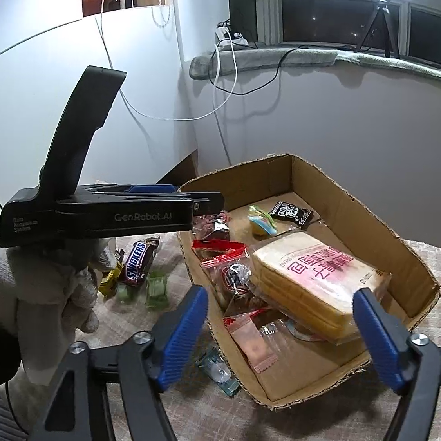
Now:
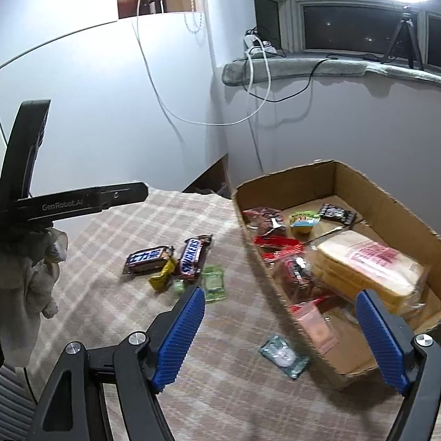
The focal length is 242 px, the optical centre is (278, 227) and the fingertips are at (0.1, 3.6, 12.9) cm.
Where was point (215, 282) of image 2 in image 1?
[157, 288]
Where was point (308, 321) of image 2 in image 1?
[243, 335]
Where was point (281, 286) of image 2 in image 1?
[221, 294]
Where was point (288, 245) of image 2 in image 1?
[231, 249]
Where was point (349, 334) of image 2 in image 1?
[293, 350]
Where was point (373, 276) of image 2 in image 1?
[313, 289]
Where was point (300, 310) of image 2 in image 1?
[234, 323]
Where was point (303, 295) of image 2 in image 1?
[242, 305]
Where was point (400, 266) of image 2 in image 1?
[351, 276]
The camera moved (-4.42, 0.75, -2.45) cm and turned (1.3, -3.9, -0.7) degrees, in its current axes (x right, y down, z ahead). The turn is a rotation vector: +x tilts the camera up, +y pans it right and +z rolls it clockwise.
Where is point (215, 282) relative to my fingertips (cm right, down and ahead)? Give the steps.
Same point in image 1: (157, 288)
Lens distortion: too large to triangulate
Depth ~ 26.5 cm
Right of the camera ~ -7.3 cm
Down from the camera ~ 6.3 cm
Offset = (right, down, depth) - fingertips = (-7.3, 6.3, 26.5) - (0.1, 3.6, 12.9) = (-7.4, 2.7, 13.6) cm
Is that point where the fingertips would close? no
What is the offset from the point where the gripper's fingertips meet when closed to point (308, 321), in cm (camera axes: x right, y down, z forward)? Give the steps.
Same point in image 1: (243, 335)
Lens distortion: too large to triangulate
Depth ~ 20.4 cm
Right of the camera ~ 2.7 cm
Down from the camera ~ 8.5 cm
Offset = (right, down, depth) - fingertips = (2.7, 8.5, 20.4) - (0.1, 3.6, 12.9) = (2.6, 4.9, 7.5) cm
Is that point where the fingertips would close? no
